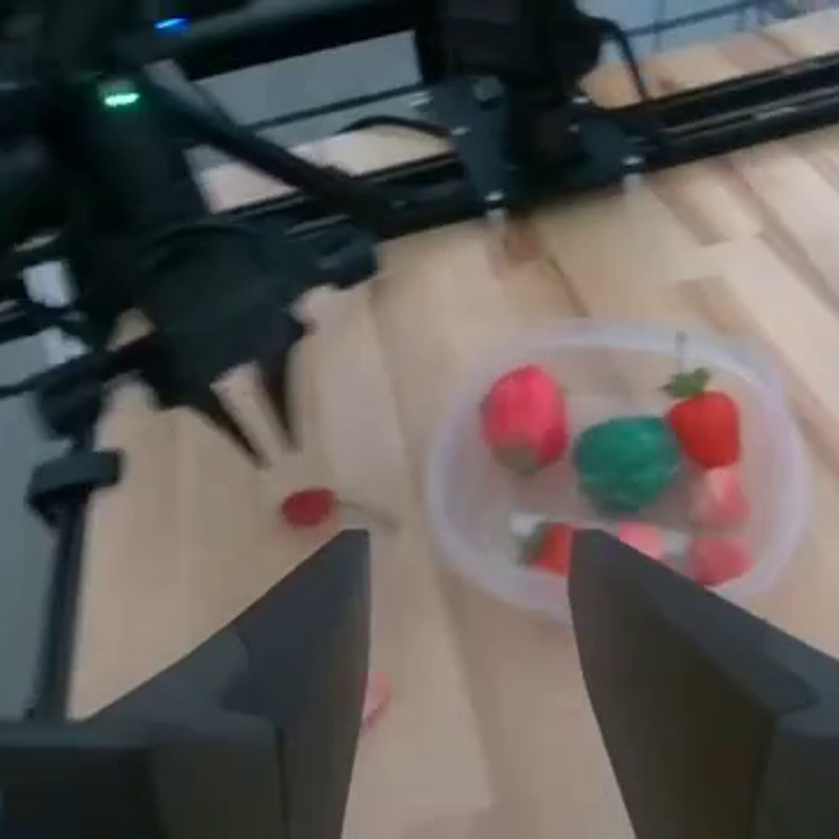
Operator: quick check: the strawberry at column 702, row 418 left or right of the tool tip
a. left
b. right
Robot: b
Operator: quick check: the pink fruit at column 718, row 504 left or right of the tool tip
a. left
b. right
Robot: b
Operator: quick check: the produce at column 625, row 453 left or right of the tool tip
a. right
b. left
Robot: a
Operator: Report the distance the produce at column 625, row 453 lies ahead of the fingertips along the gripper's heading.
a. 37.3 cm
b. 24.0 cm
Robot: b
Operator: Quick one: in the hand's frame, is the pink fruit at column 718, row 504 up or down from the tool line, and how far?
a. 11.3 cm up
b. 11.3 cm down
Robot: b
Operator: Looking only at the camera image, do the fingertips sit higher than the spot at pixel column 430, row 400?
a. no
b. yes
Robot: a
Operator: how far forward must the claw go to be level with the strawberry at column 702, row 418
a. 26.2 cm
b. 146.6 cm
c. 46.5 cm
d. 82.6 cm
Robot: a
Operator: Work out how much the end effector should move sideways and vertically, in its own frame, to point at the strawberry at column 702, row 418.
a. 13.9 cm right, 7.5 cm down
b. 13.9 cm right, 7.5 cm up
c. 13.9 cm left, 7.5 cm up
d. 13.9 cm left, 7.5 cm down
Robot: a
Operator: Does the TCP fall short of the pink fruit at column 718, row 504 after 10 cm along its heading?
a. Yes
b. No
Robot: a
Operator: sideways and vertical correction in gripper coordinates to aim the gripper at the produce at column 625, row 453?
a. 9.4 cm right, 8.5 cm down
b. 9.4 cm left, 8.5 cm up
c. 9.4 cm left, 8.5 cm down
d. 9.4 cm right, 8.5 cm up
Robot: a
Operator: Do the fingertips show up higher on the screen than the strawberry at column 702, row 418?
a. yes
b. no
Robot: b
